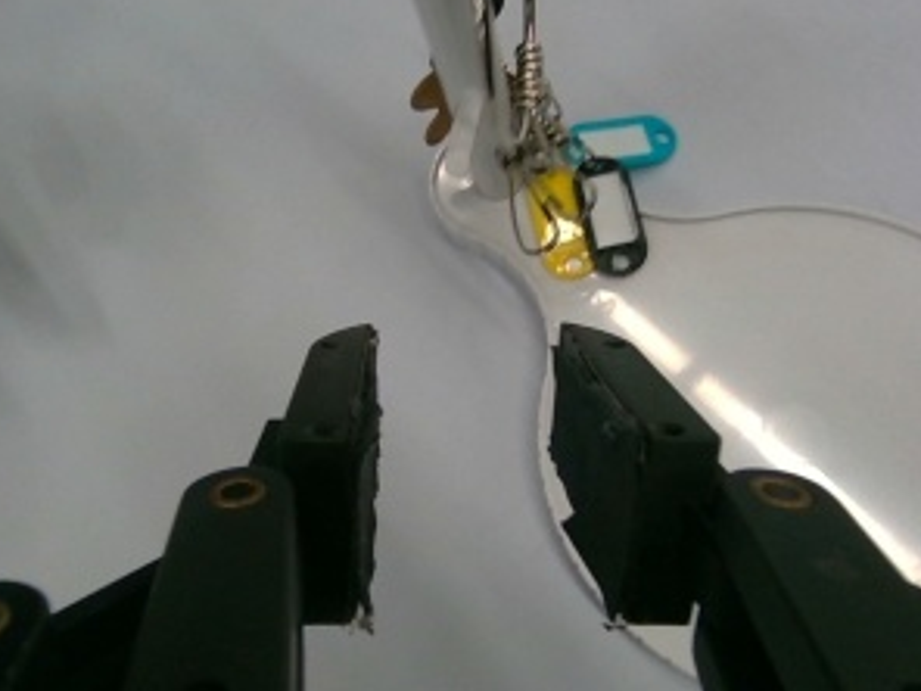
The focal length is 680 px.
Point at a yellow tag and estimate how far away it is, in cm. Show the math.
Location: (567, 263)
Edge pixels: (547, 173), (569, 277)
Apparent size = sqrt((569 - 547)^2 + (277 - 173)^2) = 106 px
Real size ≈ 4.1 cm
Depth = focal length * real size / apparent size = 680 * 4.1 / 106 = 26.3 cm
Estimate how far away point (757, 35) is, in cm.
27.3
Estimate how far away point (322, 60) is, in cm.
32.8
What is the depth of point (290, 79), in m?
0.331
